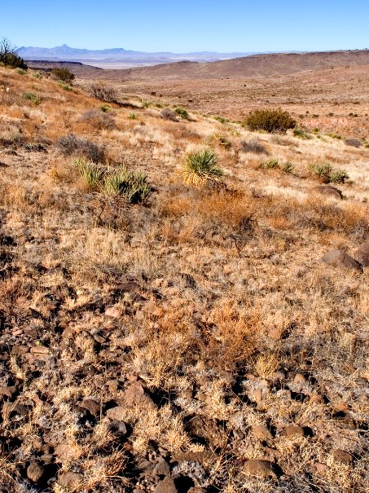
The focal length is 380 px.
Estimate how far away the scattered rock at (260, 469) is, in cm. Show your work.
Opposite edges: (242, 468), (278, 471)
Actual span ≈ 24.8 cm
Span in the image = √((278 - 242)² + (471 - 468)²) = 36 px
Depth = focal length × actual span / span in the image = 380 × 24.8 / 36 = 261.8 cm
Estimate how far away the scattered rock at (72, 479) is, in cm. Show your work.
Opposite edges: (57, 479), (83, 479)
Actual span ≈ 15.9 cm
Span in the image = 83 - 57 = 26 px
Depth = focal length × actual span / span in the image = 380 × 15.9 / 26 = 232.4 cm
